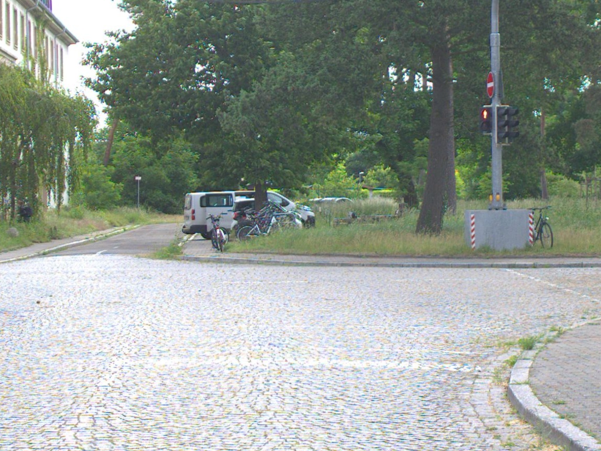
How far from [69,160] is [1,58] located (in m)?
9.61

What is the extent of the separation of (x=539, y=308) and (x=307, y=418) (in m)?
12.0

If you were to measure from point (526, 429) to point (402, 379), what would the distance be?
3.12m

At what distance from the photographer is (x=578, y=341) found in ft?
59.5

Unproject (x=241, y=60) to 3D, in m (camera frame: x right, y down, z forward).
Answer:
(-1.96, -5.42, 59.49)

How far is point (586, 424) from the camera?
11602 millimetres

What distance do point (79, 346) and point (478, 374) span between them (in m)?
4.59

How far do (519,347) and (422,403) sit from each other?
526 centimetres

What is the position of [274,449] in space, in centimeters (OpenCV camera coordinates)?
(-16, 137, 1109)

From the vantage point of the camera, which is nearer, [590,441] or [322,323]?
[590,441]

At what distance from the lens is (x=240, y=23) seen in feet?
192

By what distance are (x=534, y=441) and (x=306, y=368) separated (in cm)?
474

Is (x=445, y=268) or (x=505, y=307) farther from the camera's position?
(x=445, y=268)

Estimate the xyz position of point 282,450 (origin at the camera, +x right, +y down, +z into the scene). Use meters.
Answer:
(-0.11, 1.36, 10.95)

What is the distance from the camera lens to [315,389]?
14340 mm

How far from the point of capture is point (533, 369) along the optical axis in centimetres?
1536

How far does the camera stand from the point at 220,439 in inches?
448

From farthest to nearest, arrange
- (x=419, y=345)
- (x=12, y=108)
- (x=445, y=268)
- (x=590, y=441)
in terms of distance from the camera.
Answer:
(x=12, y=108)
(x=445, y=268)
(x=419, y=345)
(x=590, y=441)

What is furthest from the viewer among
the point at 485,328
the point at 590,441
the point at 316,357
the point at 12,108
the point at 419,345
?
the point at 12,108

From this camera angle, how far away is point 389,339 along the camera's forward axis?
1928cm

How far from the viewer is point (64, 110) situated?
71.4 metres

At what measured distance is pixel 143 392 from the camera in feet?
46.0

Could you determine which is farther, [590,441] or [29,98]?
[29,98]
